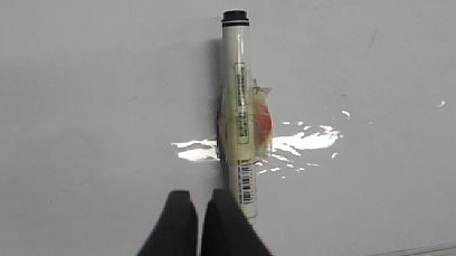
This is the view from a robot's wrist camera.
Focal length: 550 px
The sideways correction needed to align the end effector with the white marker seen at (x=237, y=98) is 2.3 centimetres right.
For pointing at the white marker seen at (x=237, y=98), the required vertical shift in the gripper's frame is down.
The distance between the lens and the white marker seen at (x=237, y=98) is 29.2 centimetres.
